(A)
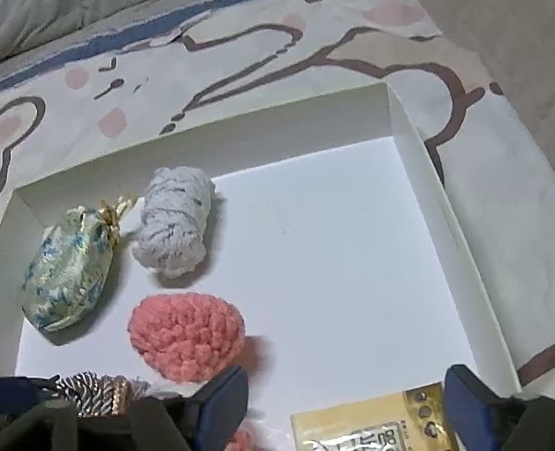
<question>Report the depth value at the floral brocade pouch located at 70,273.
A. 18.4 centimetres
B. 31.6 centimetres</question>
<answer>B</answer>
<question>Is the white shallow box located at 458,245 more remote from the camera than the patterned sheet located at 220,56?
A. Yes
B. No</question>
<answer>B</answer>
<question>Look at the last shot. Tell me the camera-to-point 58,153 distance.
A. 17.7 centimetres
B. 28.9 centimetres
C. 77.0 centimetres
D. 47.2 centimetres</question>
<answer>D</answer>
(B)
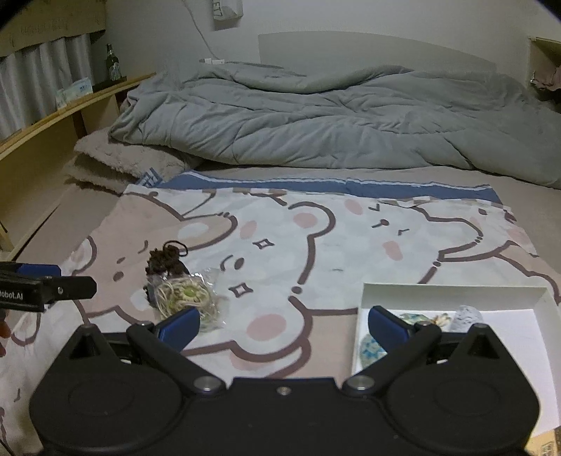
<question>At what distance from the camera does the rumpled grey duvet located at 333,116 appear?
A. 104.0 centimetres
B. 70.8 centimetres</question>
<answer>B</answer>
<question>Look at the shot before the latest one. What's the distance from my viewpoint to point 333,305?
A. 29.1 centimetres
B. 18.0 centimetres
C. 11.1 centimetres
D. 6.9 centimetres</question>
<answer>A</answer>
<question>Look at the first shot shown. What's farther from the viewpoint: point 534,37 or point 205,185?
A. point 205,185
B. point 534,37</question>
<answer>B</answer>
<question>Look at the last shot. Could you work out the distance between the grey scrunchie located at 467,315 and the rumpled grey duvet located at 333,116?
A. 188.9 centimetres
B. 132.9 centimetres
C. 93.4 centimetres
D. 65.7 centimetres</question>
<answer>D</answer>
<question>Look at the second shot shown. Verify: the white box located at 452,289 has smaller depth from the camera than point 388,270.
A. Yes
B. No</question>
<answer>A</answer>
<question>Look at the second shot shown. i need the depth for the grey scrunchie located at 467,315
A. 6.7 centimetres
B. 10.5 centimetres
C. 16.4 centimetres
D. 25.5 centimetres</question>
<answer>D</answer>
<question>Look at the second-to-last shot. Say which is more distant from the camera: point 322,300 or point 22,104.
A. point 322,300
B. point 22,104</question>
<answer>B</answer>
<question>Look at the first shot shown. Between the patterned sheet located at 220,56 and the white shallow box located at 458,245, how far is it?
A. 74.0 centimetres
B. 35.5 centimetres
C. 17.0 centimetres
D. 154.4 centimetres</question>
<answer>B</answer>
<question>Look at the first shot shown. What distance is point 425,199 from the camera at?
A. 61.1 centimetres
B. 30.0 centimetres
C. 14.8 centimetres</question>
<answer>B</answer>
